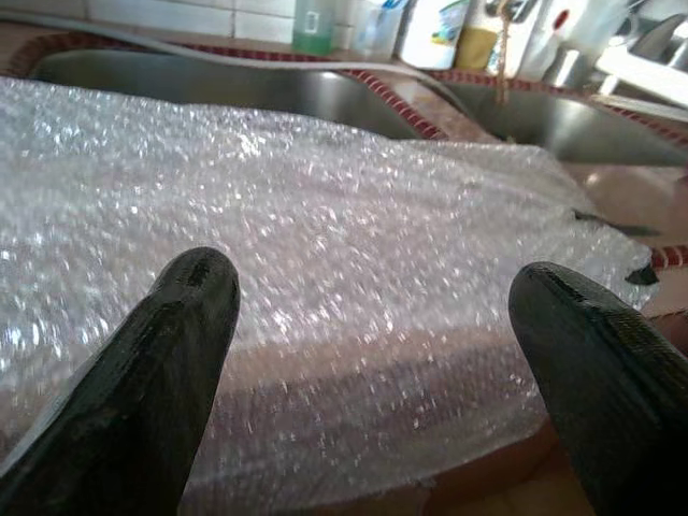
Camera distance of the wrap at <355, 215>, in inches? Leave out the unit.
10.4

Can you tell how far the spot at <212, 42> is from the camera, in inches? Leave out the unit.
23.8

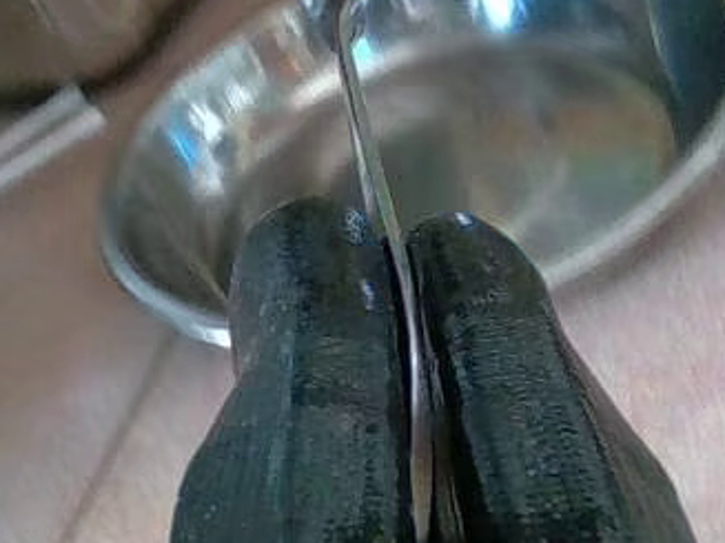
Camera distance of the spot at <5, 293>, in inches? Leave out the unit.
10.9

Can you tell how far the spot at <92, 451> is from the camera, in inches? Leave out the unit.
8.5

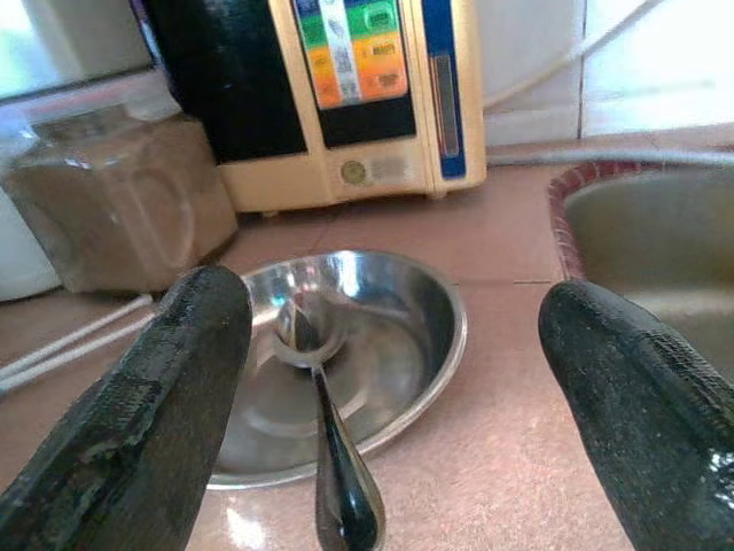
Camera distance of the shallow steel bowl at <403, 333>, in inches? Leave out the unit.
9.7

Can you tell how far the spot at <151, 242> is from the camera, in inches? Leave out the unit.
12.4

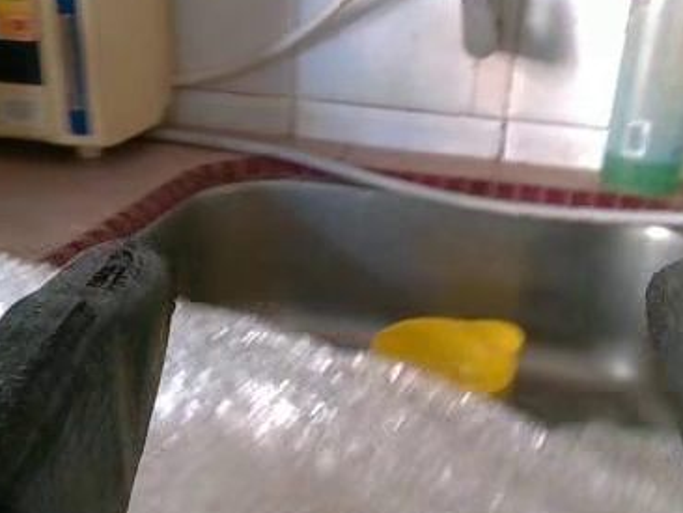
Camera distance of the yellow lid at <450, 353>, in inches? Leave out the unit.
21.7

Can you tell how far the spot at <301, 193> is from the camera, in inches? Leave out the unit.
23.8

